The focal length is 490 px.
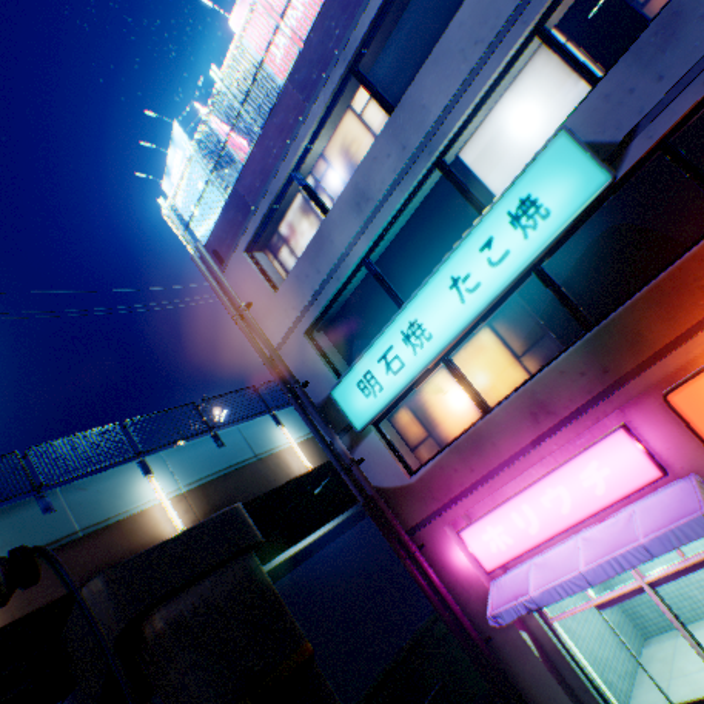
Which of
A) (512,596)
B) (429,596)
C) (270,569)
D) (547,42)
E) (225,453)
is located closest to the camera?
(547,42)

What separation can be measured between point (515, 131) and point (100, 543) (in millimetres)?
13413

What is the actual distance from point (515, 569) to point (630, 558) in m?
2.93

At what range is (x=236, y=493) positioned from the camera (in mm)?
15487

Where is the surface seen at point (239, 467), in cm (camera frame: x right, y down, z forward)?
(-360, 378, 1615)

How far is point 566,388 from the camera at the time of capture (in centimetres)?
903

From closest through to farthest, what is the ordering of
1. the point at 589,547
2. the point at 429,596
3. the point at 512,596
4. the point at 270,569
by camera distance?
the point at 589,547 < the point at 512,596 < the point at 429,596 < the point at 270,569

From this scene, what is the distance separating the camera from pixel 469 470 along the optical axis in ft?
34.8

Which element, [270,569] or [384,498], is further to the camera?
[270,569]

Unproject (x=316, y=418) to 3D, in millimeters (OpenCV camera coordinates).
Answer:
(-880, 1736, 12785)

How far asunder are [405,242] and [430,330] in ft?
7.54

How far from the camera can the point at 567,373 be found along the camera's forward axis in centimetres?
897

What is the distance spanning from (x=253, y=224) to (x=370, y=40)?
5.25m

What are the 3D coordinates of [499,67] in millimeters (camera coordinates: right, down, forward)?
(2687, -5111, 8923)

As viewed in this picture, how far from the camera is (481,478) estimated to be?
10.5 meters

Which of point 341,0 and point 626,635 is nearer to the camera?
point 341,0

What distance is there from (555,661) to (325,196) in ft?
39.8

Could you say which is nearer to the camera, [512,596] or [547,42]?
[547,42]

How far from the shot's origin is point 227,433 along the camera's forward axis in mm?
16746

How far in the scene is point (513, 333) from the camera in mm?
10146

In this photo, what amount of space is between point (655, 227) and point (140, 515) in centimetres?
1379

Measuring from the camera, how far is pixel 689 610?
36.8 feet

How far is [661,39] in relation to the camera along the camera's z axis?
736 centimetres
